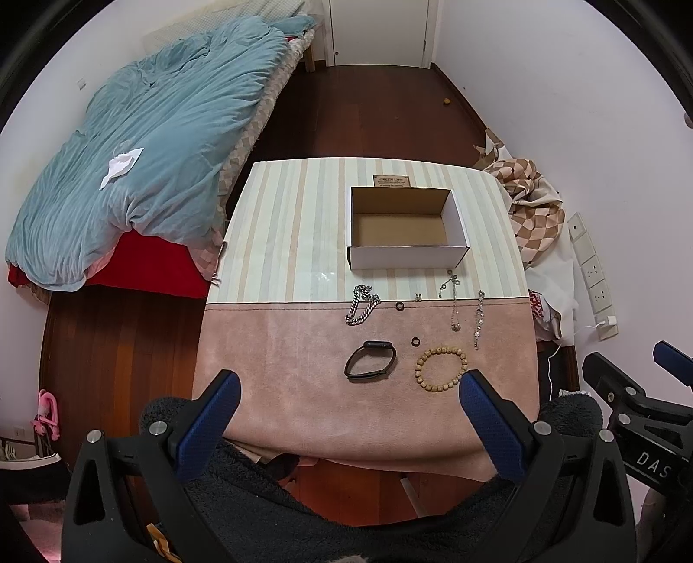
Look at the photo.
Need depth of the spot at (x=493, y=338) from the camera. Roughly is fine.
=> Approximately 38 cm.
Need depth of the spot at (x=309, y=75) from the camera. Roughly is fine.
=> Approximately 164 cm.
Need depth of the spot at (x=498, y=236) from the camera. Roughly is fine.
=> Approximately 45 cm.
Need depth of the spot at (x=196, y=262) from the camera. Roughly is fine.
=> Approximately 56 cm.
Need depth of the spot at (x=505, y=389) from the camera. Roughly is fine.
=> Approximately 34 cm.
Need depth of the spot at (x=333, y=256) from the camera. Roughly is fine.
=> Approximately 44 cm.
